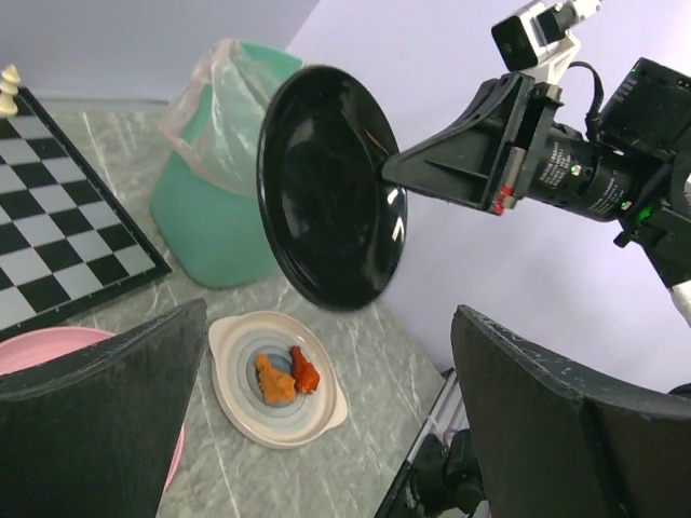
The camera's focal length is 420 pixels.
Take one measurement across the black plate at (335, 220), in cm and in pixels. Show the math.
Actual span ≈ 14.3 cm
Opposite edges: (308, 67), (352, 309)
Span in pixels = √((352 − 308)² + (309 − 67)²) = 246 px
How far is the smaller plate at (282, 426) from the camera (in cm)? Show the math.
Actual span ≈ 18.3 cm
Opposite edges: (248, 313), (299, 445)
Span in pixels = √((299 − 248)² + (445 − 313)²) = 142 px
Depth = focal length × actual span ÷ span in pixels = 420 × 18.3 ÷ 142 = 54.1 cm
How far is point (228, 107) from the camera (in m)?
0.42
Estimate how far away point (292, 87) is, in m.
0.22
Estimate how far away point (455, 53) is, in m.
0.69
